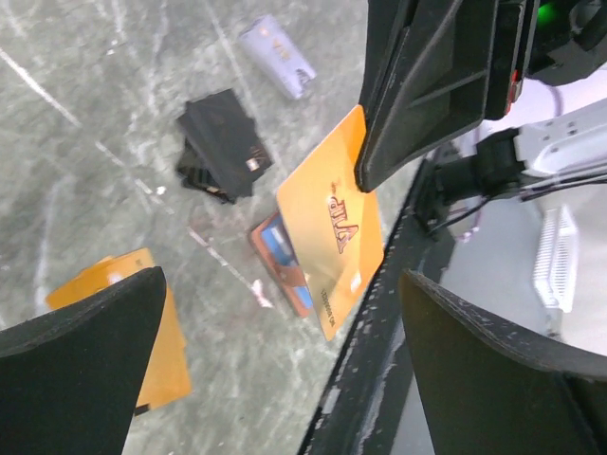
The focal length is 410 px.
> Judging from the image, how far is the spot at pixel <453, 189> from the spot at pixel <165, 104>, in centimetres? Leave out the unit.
44.0
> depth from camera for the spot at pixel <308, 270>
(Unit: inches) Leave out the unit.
5.8
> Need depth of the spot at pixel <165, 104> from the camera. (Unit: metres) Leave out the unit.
0.363
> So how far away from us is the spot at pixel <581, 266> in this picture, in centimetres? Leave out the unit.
129.6
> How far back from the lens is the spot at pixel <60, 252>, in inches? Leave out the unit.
11.2
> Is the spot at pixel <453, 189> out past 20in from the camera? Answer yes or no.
yes
